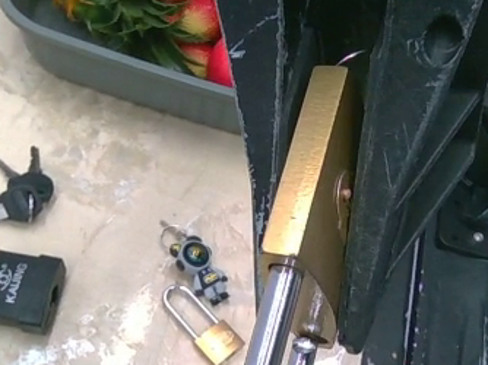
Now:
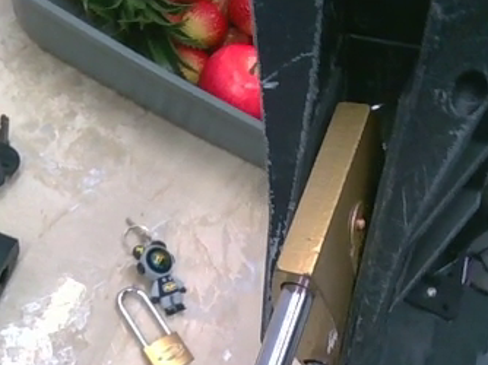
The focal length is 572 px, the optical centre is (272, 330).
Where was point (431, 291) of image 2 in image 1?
[478, 236]
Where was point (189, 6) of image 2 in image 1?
[184, 3]
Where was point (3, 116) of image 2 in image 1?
[33, 147]
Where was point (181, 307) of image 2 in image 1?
[225, 295]
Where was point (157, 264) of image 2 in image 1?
[194, 259]
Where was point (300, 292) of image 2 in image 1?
moved
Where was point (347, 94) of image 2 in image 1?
moved
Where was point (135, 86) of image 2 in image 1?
[147, 93]
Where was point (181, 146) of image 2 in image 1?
[202, 141]
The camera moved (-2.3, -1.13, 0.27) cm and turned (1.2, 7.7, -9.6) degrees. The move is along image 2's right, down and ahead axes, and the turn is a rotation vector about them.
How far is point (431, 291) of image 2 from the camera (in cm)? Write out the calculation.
In image 1: (478, 236)
Lens distortion: small
With the camera's turn undone = (478, 236) rotated by (-1.2, -7.7, 9.6) degrees = (406, 280)
Shift in x = 406 - 431 = -25 px
Pixels from centre = 406 - 272 = 134 px
Depth = (focal length * move right - pixels from centre * move ahead) / shift = (572 * (-2.3) - 134 * 0.27) / (-25) = (-1315.6 - 36.18) / (-25) = -1351.78 / (-25) = 54.1 cm
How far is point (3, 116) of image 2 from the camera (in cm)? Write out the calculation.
In image 1: (33, 147)
Lens distortion: small
With the camera's turn undone = (33, 147) rotated by (-1.2, -7.7, 9.6) degrees = (-25, 103)
Shift in x = -25 - 3 = -28 px
Pixels from centre = -25 - 272 = -297 px
Depth = (focal length * move right - pixels from centre * move ahead) / shift = (572 * (-2.3) - (-297) * 0.27) / (-28) = (-1315.6 - (-80.19)) / (-28) = -1235.41 / (-28) = 44.1 cm
